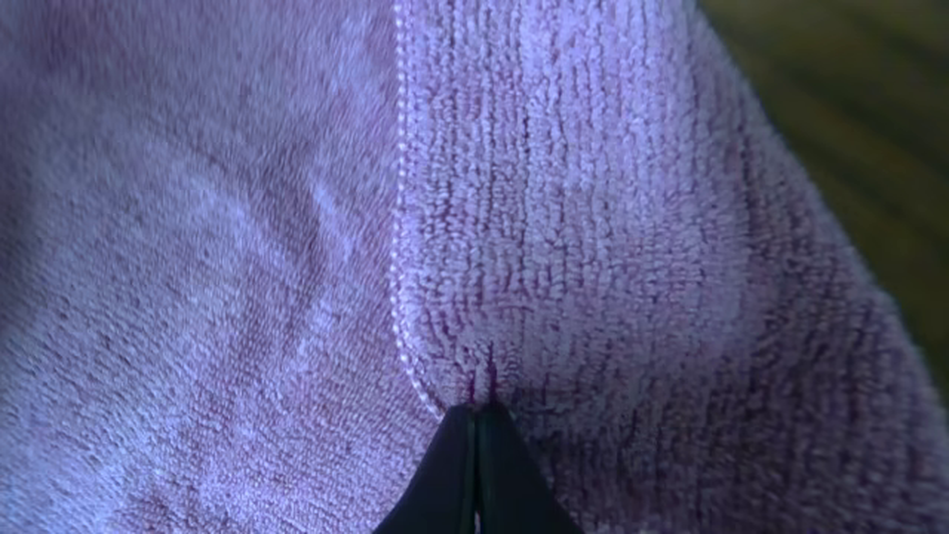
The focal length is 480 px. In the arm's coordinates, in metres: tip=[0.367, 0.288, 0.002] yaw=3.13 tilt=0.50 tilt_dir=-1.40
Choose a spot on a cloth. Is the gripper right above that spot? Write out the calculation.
Cloth: pixel (617, 282)
Where the gripper would land: (472, 432)
Offset right in the image ≈ 0.030 m
Offset up in the image ≈ 0.031 m
Image right, in the arm's axes = (cos(yaw), sin(yaw)) = (cos(3.13), sin(3.13)) = (-1.000, 0.012)
Image up, in the arm's axes = (-sin(yaw), cos(yaw)) = (-0.012, -1.000)
Move = offset right · image right + offset up · image up = 0.030 · (-1.000, 0.012) + 0.031 · (-0.012, -1.000) = (-0.030, -0.031) m
New position = tip + move = (0.367, 0.288) + (-0.030, -0.031) = (0.337, 0.257) m
Distance to move = √((-0.030)² + (-0.031)²) = 0.043 m
Lined up (within 0.02 m)? 0.043 ≥ 0.02, so no
